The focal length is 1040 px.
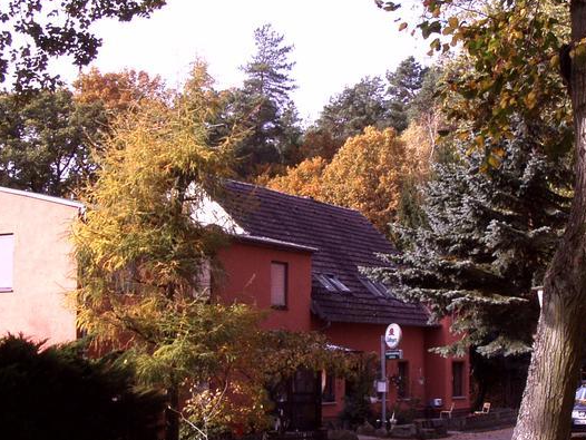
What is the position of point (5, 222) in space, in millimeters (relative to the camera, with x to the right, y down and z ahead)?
(-7365, 60, 26891)

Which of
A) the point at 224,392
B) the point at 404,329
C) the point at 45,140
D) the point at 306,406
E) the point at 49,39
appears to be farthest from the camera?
the point at 45,140

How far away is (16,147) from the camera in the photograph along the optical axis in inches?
1775

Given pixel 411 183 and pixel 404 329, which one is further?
pixel 411 183

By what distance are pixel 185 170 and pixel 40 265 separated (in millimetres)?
6197

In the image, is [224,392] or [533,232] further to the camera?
[533,232]

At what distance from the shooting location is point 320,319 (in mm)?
30719

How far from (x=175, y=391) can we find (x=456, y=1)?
33.9 ft

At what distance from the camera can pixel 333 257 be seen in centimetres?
3440

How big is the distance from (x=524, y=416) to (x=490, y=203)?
20.9 meters

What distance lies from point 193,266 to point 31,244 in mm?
6266

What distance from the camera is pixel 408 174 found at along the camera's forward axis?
51274 mm

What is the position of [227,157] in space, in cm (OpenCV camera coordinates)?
(-137, -131, 2210)

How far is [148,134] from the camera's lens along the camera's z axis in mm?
21779

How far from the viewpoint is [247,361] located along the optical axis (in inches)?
845

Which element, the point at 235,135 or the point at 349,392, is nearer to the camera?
the point at 235,135

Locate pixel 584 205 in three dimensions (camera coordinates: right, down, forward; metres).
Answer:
(2.57, -0.13, 9.19)

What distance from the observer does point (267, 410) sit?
2159 centimetres

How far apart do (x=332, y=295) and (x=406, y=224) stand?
5005 mm

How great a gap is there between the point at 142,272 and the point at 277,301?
298 inches

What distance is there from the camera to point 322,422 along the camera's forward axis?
97.9 feet

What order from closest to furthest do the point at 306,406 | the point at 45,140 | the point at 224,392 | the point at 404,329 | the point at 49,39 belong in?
the point at 49,39
the point at 224,392
the point at 306,406
the point at 404,329
the point at 45,140

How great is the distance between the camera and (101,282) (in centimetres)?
2144
